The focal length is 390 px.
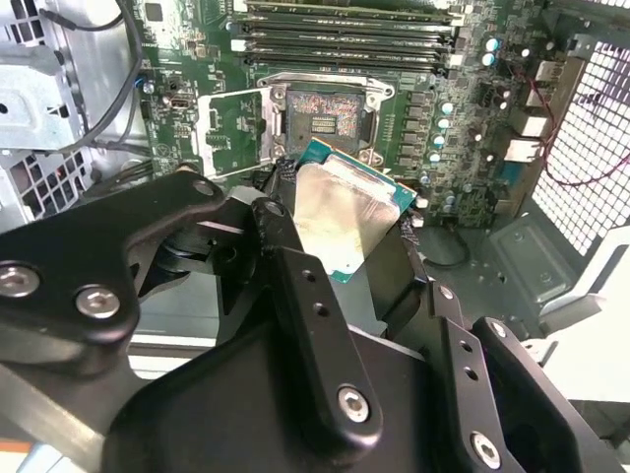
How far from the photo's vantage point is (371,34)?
0.269 meters

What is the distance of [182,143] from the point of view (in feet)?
1.048

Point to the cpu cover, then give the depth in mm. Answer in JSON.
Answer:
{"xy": [231, 134], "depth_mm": 315}

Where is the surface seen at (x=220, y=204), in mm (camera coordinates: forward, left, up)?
(103, 25, 8)

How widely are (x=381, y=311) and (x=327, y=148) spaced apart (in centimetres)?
6.0

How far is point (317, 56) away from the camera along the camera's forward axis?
0.278m

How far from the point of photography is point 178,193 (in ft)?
0.313

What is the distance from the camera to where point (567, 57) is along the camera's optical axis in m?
0.261

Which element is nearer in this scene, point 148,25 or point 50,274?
point 50,274

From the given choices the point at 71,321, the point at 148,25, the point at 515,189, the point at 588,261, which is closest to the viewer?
the point at 71,321

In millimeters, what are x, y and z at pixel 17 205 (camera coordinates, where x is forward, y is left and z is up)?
(264, 202, 20)

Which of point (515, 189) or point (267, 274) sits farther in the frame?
point (515, 189)

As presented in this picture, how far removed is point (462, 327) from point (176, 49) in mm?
273

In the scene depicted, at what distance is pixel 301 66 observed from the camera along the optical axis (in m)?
0.282

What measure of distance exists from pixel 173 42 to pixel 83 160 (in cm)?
13.7

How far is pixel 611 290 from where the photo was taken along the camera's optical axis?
0.737ft

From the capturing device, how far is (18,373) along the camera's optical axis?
5.4 centimetres

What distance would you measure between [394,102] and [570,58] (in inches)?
4.66
